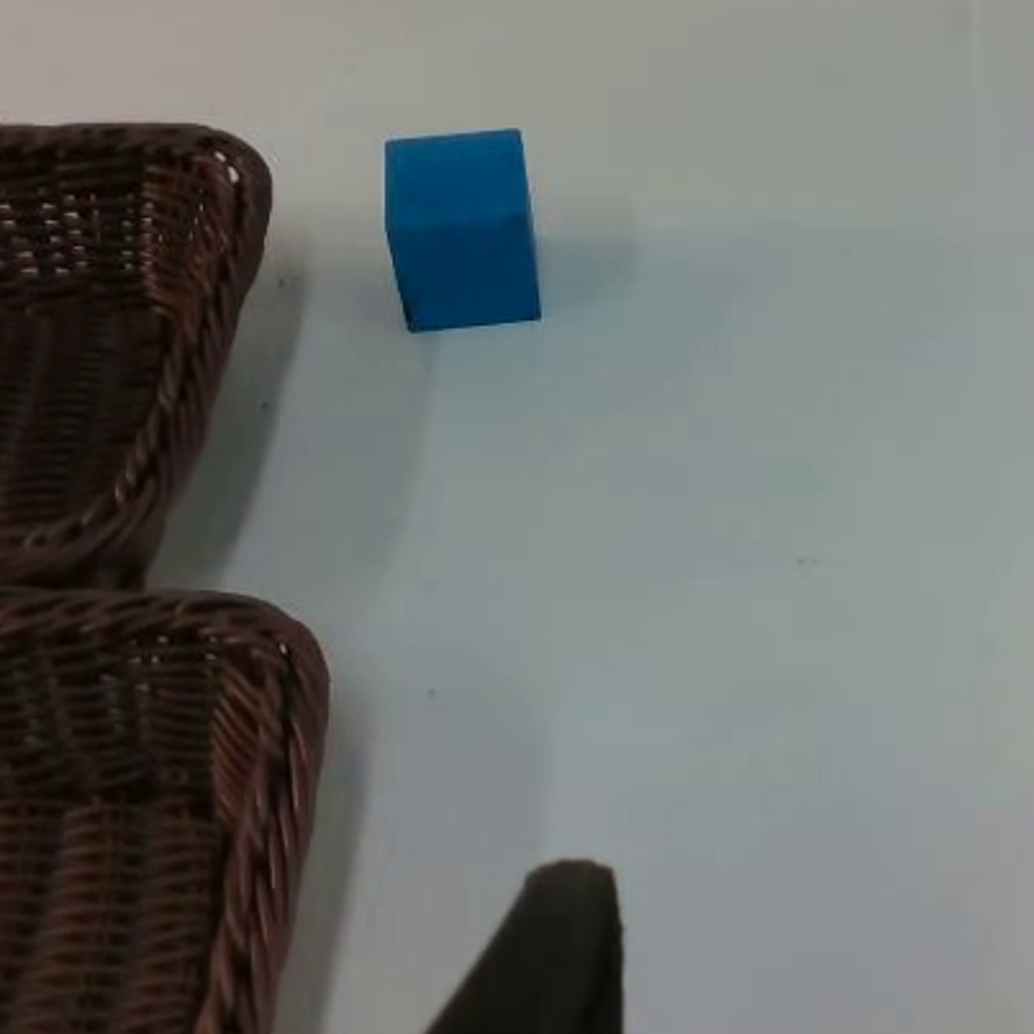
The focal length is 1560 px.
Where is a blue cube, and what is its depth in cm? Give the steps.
Position in the image: (465, 224)
Edges: (451, 136), (469, 328)
Apparent span = sqrt((469 - 451)^2 + (328 - 136)^2) = 193 px
True span: about 6.8 cm
Distance from the camera = focal length * true span / apparent span = 1560 * 6.8 / 193 = 55.0 cm
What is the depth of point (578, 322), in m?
0.573
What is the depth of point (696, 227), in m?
0.607
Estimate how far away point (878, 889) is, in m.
0.421
